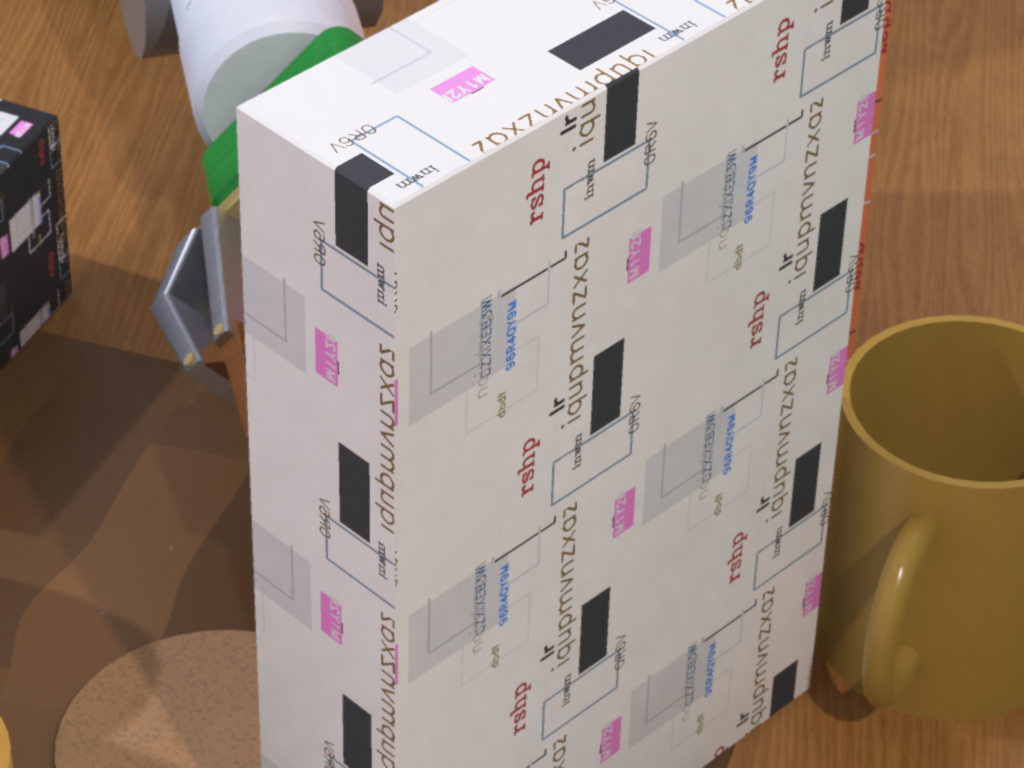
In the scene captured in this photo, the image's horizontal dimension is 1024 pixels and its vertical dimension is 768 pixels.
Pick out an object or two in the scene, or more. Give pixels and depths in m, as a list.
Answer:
- mug (927, 526): 1.014 m

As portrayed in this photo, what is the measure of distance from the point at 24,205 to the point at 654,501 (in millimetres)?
324

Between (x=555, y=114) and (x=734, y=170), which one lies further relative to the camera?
(x=734, y=170)

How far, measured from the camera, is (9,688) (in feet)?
3.521

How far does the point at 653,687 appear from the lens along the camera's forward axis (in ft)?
3.290

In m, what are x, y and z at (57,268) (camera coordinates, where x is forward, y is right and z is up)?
(1.213, -0.166, 0.042)

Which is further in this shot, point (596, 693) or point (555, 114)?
point (596, 693)

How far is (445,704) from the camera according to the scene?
92.0 centimetres

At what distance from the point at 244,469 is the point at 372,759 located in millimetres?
251

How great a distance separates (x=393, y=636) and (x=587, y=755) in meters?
0.129

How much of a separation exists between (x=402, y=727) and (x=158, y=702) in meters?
0.176

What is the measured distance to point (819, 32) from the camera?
2.929 ft

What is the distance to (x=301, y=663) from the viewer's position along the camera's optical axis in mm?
929

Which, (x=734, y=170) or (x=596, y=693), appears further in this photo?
(x=596, y=693)

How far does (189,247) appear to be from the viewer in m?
1.126

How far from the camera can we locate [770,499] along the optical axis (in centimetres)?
99.9

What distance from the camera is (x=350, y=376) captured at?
84.2 cm

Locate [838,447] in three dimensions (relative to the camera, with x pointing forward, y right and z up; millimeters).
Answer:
(1045, 103, -20)
